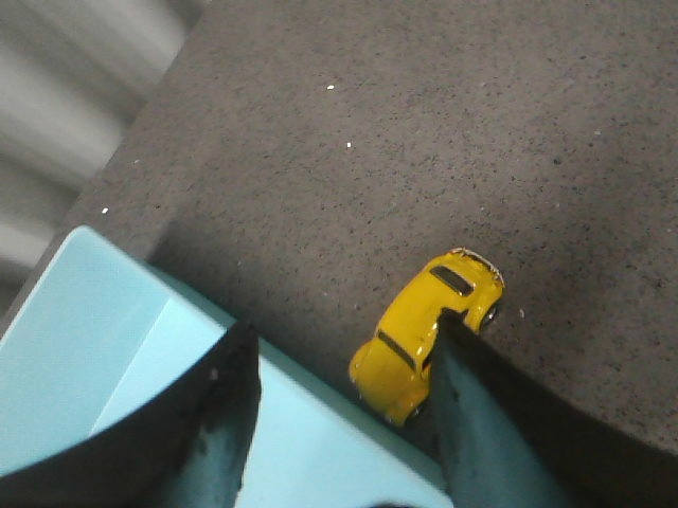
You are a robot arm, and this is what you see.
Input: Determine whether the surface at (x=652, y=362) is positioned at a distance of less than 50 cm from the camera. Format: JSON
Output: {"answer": true}
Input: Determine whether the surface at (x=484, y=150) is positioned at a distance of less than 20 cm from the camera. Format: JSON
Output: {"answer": false}
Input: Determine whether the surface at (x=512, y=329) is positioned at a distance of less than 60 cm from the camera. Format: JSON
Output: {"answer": true}
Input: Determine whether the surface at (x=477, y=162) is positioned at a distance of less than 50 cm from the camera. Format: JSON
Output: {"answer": true}
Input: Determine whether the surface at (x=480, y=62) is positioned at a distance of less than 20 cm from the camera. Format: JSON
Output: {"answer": false}
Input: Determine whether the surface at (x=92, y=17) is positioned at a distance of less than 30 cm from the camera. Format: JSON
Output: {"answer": false}
